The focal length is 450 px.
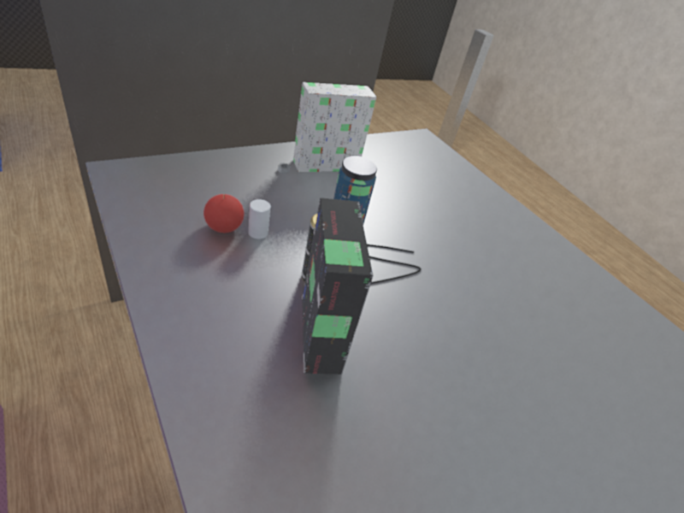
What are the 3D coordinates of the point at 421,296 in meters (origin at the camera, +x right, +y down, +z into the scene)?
(0.151, 0.075, 0.844)

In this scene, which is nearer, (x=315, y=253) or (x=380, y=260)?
(x=315, y=253)

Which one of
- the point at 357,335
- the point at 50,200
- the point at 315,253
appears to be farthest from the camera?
the point at 50,200

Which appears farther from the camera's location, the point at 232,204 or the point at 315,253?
the point at 232,204

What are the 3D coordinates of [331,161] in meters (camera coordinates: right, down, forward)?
(-0.026, -0.234, 1.098)

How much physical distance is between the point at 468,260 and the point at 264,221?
43.5cm

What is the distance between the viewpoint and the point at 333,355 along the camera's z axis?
64.7 centimetres

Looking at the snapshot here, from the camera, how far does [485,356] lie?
2.502 ft

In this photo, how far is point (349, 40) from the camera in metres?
1.455

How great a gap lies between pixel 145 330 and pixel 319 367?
27.0 cm

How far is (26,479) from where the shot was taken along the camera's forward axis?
1.202m

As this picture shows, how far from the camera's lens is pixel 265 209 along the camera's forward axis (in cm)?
84.1

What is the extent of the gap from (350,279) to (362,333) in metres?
0.232

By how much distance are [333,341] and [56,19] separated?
1032 mm

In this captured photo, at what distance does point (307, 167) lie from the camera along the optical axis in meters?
1.089

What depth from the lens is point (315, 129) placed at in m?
1.025

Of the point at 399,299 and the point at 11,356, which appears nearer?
the point at 399,299

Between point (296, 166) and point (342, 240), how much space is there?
571 mm

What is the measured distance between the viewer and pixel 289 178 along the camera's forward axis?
1.063 meters

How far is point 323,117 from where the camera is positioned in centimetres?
101.1

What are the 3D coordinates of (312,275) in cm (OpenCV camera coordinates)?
(-4.4, 2.9, 66.3)

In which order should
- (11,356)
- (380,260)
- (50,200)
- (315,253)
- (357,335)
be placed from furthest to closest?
(50,200) → (11,356) → (380,260) → (357,335) → (315,253)

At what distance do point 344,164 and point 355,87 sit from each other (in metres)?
0.267
